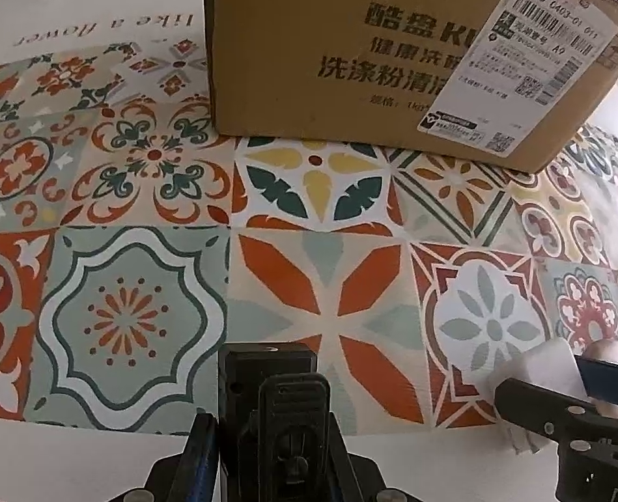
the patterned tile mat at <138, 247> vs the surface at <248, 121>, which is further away The surface at <248, 121>
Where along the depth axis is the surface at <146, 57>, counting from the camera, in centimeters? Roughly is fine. About 27 cm
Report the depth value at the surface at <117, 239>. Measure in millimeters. About 185 mm
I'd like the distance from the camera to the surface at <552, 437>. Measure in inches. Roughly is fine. About 5 in
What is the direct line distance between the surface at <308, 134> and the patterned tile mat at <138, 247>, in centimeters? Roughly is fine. About 12 cm
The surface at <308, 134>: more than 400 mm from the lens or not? No
